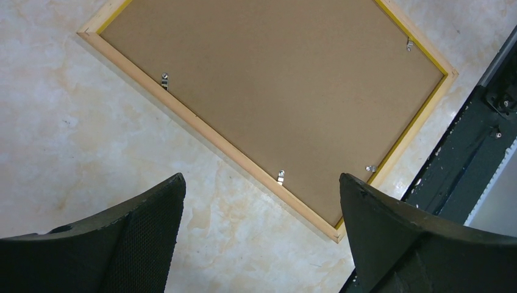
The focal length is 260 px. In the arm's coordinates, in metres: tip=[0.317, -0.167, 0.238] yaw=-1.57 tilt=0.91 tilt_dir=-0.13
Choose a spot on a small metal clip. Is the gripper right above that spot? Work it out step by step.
Small metal clip: at (280, 173)
Where the gripper would land: (235, 165)
Error right in the image ≈ 0.065 m
Error up in the image ≈ -0.011 m
Image right, in the arm's axes = (cos(yaw), sin(yaw)) = (cos(-1.57), sin(-1.57)) = (0.001, -1.000)
Image up, in the arm's axes = (-sin(yaw), cos(yaw)) = (1.000, 0.001)
Move = error right * image right + error up * image up = 0.065 * (0.001, -1.000) + (-0.011) * (1.000, 0.001) = (-0.011, -0.065) m
Goal = tip + move = (0.317, -0.167) + (-0.011, -0.065) = (0.306, -0.232) m
Distance to move = sqrt((-0.011)^2 + (-0.065)^2) = 0.066 m
Lined up (within 0.02 m)? 0.066 >= 0.02, so no
